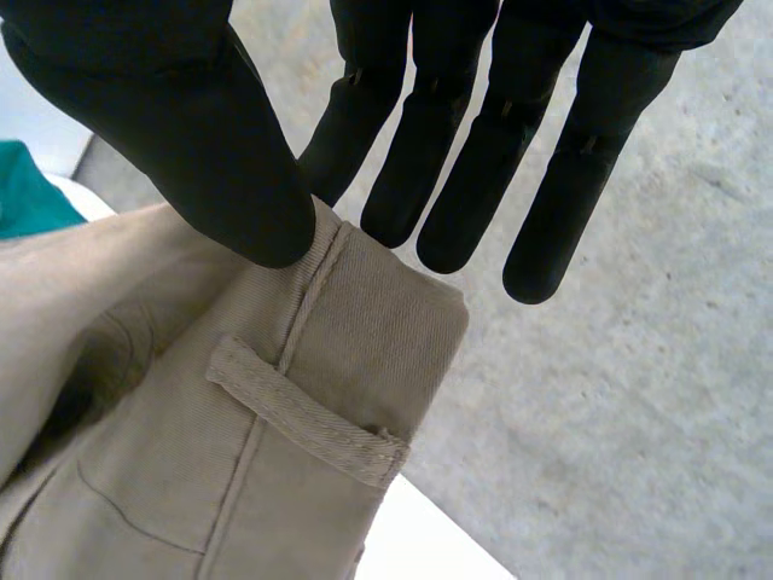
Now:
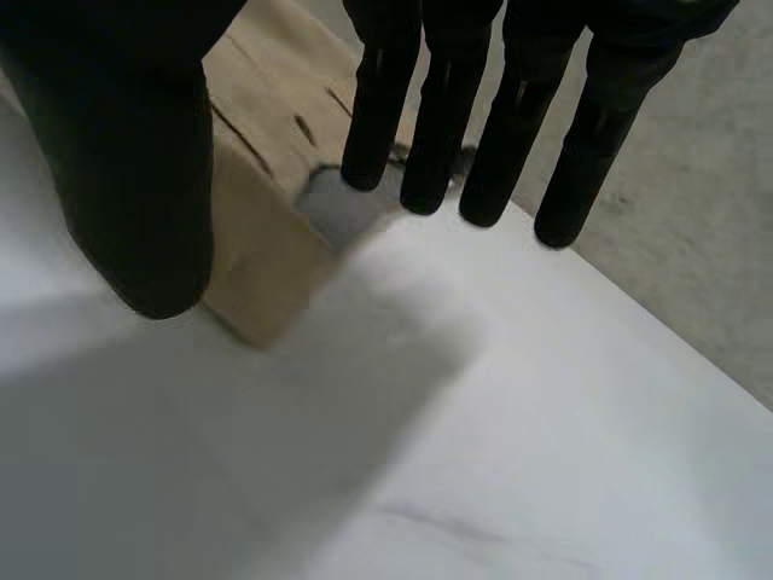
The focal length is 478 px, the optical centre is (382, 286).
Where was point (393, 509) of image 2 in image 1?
out of view
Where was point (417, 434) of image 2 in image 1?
out of view
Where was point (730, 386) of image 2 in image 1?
[495, 563]
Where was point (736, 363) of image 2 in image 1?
[497, 545]
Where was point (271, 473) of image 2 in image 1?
out of view
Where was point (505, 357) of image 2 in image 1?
out of view
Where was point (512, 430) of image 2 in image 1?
out of view
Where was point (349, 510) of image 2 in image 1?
out of view
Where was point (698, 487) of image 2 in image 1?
out of view
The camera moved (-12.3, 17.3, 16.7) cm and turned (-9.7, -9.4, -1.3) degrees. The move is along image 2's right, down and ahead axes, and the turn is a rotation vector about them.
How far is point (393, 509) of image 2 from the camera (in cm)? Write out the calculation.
Same point in image 1: out of view, so can't triangulate
Estimated depth ≈ 28.0 cm
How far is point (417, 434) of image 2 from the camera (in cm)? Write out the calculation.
Same point in image 1: out of view, so can't triangulate
Estimated depth ≈ 32.2 cm
